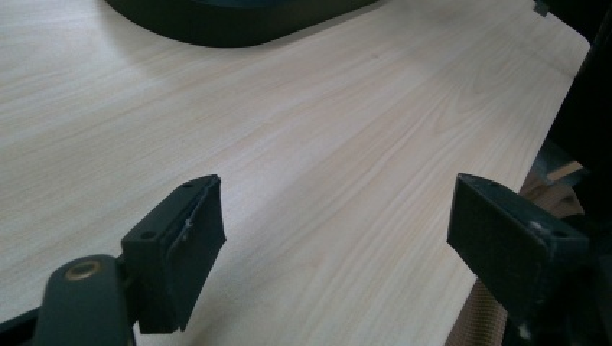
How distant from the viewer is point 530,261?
64 millimetres

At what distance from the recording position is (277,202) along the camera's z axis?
16.3 centimetres

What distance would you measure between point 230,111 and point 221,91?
0.052 ft

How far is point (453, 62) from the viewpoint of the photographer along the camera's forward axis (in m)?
0.297

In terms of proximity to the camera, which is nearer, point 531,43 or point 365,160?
point 365,160

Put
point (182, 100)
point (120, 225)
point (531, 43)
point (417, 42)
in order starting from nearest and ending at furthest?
point (120, 225)
point (182, 100)
point (417, 42)
point (531, 43)

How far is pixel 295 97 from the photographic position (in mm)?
206

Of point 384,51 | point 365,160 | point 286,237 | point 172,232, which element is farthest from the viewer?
point 384,51

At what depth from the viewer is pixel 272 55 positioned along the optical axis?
219 millimetres

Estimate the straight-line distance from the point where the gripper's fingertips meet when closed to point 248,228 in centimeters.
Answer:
5.6

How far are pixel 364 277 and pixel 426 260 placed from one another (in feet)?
0.135

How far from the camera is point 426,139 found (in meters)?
0.226

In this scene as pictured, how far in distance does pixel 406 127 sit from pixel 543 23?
382mm

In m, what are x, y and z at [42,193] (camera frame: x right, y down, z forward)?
(-0.110, 0.009, 0.130)

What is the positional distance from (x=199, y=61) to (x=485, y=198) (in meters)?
0.179

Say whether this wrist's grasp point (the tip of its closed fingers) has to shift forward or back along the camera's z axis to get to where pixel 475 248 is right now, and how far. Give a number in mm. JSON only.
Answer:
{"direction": "back", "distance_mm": 30}

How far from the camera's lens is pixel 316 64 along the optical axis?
23.0 centimetres

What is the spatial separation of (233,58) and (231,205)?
106 millimetres

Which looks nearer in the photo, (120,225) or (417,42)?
(120,225)

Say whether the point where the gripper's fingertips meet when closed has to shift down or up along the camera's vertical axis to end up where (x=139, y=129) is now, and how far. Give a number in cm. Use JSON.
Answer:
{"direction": "up", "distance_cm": 3.0}

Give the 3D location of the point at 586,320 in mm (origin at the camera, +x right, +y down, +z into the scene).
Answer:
(51, 27, 57)

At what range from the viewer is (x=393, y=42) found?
28.0cm

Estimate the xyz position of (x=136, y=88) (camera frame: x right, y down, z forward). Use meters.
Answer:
(-0.093, -0.046, 0.171)

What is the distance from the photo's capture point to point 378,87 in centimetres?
24.0

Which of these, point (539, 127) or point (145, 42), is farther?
point (539, 127)

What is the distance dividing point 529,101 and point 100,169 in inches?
14.11

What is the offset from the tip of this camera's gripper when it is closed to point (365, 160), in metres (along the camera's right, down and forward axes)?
(0.028, -0.015, 0.083)
